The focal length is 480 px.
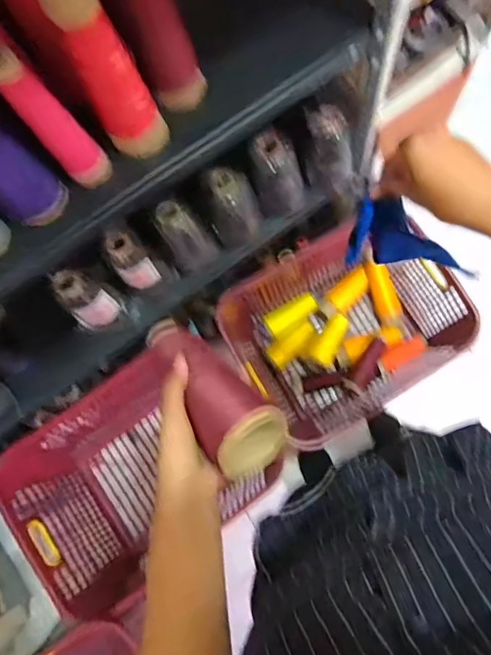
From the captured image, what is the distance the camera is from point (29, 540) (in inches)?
43.05

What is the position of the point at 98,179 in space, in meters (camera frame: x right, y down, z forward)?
(-0.170, -0.176, 0.581)

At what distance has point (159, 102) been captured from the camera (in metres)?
0.570

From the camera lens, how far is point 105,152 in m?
0.576

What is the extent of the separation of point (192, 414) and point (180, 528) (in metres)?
0.096

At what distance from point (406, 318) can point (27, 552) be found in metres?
1.040

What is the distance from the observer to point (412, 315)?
1.287 metres

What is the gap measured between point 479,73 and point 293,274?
928 mm

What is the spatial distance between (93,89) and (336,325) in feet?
3.196

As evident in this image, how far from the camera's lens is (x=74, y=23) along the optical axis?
412mm

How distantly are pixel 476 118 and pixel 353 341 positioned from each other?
904 millimetres

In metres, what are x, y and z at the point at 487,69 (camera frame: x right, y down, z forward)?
(0.765, -0.819, 1.382)

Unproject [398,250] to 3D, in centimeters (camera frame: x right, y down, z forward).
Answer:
(17.0, -8.5, 50.6)

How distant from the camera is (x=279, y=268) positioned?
1244 mm

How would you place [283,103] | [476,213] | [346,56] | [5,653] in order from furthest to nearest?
[5,653] → [283,103] → [346,56] → [476,213]

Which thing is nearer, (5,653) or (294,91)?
(294,91)

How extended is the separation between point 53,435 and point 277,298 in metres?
0.636

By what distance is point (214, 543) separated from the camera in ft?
1.439

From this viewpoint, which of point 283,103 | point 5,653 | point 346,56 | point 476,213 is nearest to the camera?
point 476,213

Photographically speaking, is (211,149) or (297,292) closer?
(211,149)

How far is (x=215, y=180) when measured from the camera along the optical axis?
761mm

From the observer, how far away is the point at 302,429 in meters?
1.327

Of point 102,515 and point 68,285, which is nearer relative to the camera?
point 68,285
